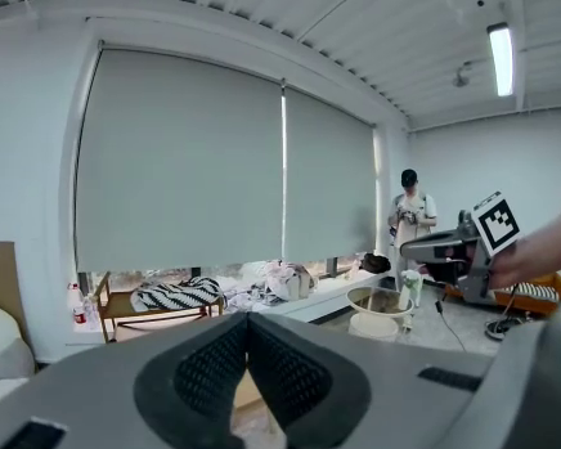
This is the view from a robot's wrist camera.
What's the camera depth reading for the spot at (x=305, y=84) (metres)?
Answer:
Approx. 1.86 m.
What's the camera depth reading for the spot at (x=323, y=279) (metres)?
Answer:
Approx. 2.33 m.
What's the camera depth reading for the spot at (x=183, y=68) (metres)?
Answer:
Approx. 1.21 m.
What's the camera depth reading for the table @ (x=245, y=390) (metres)?
Answer:
Approx. 0.67 m.
What's the camera depth reading for the spot at (x=85, y=282) (metres)?
Answer:
Approx. 0.99 m.
What's the camera depth reading for the spot at (x=339, y=223) (metres)?
Answer:
Approx. 2.34 m.
Would you say the spot at (x=197, y=207) lies more than 3 m from where the camera is?
Answer:
No.
